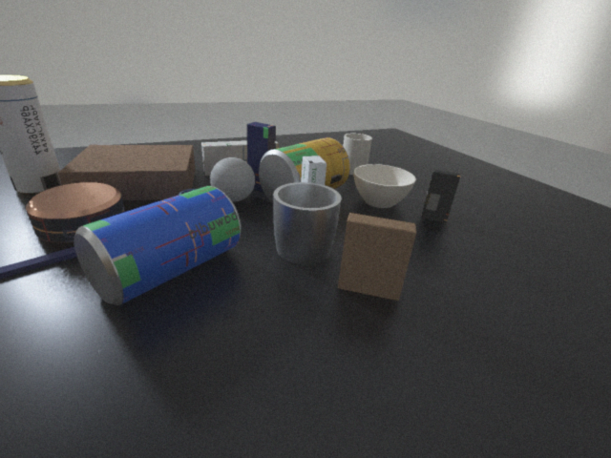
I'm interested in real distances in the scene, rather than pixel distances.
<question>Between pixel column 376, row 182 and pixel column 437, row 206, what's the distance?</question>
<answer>about 10cm</answer>
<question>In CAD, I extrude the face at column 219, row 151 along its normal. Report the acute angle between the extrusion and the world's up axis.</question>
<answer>about 88 degrees</answer>
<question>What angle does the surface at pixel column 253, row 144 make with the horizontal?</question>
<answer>about 90 degrees</answer>
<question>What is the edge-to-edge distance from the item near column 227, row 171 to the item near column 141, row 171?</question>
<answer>about 3cm</answer>
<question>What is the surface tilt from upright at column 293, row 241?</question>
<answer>about 4 degrees</answer>
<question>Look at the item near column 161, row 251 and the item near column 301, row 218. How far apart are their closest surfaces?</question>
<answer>about 3cm</answer>
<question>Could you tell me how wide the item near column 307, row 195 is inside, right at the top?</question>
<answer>about 6cm</answer>
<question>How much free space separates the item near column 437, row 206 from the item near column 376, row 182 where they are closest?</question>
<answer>about 2cm</answer>
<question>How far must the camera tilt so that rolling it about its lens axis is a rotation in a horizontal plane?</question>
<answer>about 61 degrees</answer>
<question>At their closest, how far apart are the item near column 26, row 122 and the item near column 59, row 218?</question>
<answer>about 7cm</answer>
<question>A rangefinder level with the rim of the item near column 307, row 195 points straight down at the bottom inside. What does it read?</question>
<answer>about 6cm</answer>
